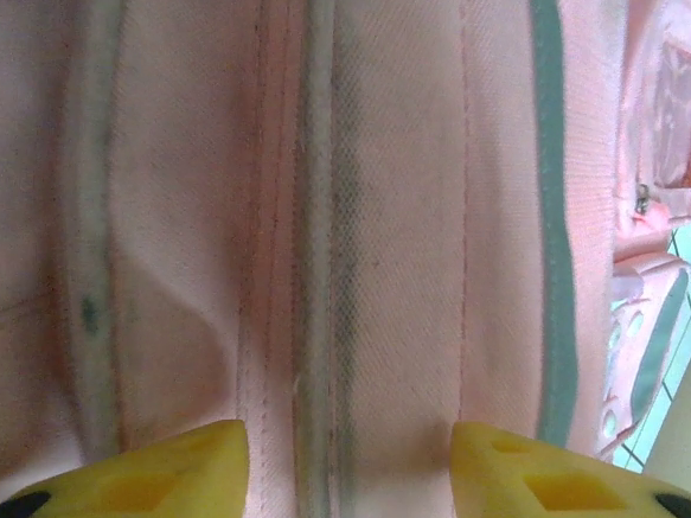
Q1. How far is the spot at (300, 313) from me, looking through this camera? Report lengths in millimetres.
A1. 86mm

Q2. Say the depth of the spot at (199, 117). Report lengths in millimetres.
A2. 91mm

Q3. If I'm looking through this camera, how far away is the spot at (178, 488)? Report lengths in millimetres.
A3. 63mm

Q4. How far into the scene is the spot at (5, 483), counting from the camera? Report lengths in millimetres.
A4. 82mm

Q5. Now find how far the spot at (5, 483) is from the spot at (199, 117). Report lengths in millimetres.
A5. 76mm

Q6. From this vantage point, how far off is the spot at (349, 409)? Report lengths in millimetres.
A6. 88mm

Q7. Looking at this photo, what's the depth of the spot at (196, 110)? Report lengths in millimetres.
A7. 91mm

Q8. So how far away from us is the spot at (340, 280) in this picture? Report lengths in millimetres.
A8. 87mm

